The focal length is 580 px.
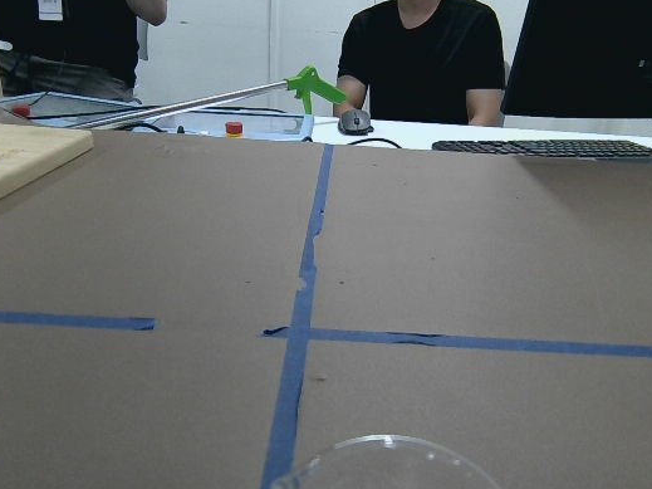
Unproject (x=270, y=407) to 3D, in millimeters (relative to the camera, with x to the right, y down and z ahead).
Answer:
(-23, 67, 240)

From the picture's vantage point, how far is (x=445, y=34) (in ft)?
5.09

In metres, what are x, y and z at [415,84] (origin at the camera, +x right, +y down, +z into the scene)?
(0.248, -0.443, 1.606)

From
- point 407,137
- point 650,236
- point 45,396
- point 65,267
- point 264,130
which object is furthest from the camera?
point 407,137

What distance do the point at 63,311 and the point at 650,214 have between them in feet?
1.52

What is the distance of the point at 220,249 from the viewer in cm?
38.4

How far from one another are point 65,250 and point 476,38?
139.9 centimetres

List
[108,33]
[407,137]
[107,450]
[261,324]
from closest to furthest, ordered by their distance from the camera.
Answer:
[107,450], [261,324], [407,137], [108,33]

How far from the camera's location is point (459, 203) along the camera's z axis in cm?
49.7

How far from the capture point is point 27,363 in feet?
0.85

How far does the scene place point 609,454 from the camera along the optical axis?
0.22 metres

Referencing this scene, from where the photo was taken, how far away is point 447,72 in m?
1.57

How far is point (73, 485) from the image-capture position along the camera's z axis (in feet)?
0.65

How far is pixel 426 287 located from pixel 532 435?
0.425 feet

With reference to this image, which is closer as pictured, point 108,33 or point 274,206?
point 274,206

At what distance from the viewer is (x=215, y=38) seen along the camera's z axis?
241.7 centimetres

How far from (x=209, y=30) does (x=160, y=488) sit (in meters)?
2.44

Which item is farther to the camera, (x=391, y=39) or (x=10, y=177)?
(x=391, y=39)

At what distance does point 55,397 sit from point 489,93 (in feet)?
4.90

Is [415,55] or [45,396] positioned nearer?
[45,396]

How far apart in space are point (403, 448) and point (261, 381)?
3.65 inches

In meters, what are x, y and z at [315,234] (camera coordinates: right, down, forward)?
(-0.007, -0.007, 0.415)

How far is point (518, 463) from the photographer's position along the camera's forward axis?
218 millimetres
